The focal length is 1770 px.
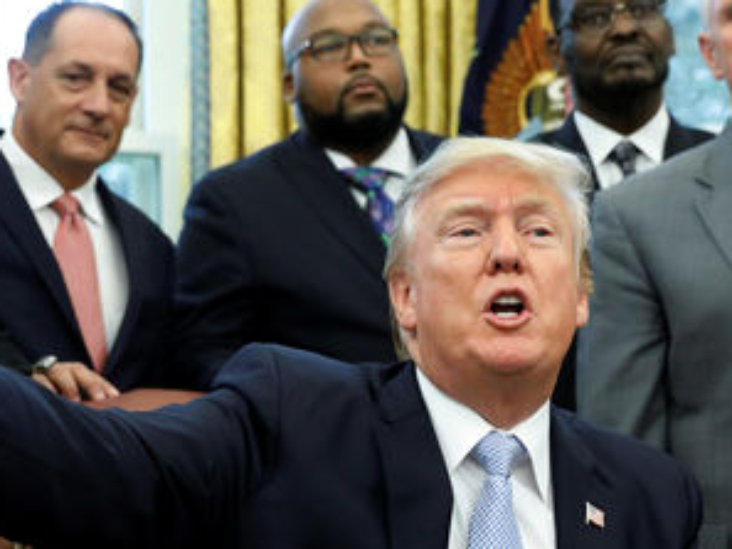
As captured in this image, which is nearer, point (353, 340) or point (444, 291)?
point (444, 291)

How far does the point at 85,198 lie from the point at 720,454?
66.6 inches

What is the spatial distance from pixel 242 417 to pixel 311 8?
2.28m

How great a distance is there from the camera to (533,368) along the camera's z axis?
209cm

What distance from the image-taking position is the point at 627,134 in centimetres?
383

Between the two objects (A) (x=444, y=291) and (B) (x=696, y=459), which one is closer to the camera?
(A) (x=444, y=291)

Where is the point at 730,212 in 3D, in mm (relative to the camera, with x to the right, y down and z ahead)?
(580, -98, 2803)

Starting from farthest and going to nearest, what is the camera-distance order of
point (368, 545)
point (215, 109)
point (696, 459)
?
point (215, 109)
point (696, 459)
point (368, 545)

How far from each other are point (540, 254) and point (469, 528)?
36 cm

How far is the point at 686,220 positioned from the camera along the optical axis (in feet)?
9.24

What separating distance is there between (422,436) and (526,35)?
3.37m

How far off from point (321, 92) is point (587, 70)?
23.6 inches

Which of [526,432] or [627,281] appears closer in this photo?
[526,432]

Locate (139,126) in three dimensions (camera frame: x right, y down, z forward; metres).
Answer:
(-0.71, -0.46, 5.65)

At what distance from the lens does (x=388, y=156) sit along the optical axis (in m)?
4.00

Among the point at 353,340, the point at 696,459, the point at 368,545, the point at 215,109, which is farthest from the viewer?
the point at 215,109

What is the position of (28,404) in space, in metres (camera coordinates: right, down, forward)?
(-0.30, 0.12, 1.62)

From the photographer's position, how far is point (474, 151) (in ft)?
7.24

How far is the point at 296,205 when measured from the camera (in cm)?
374

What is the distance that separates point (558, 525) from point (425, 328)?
288 mm

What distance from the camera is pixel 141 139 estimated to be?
220 inches

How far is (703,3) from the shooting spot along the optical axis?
10.3ft

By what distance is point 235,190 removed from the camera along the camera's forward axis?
3.74 m
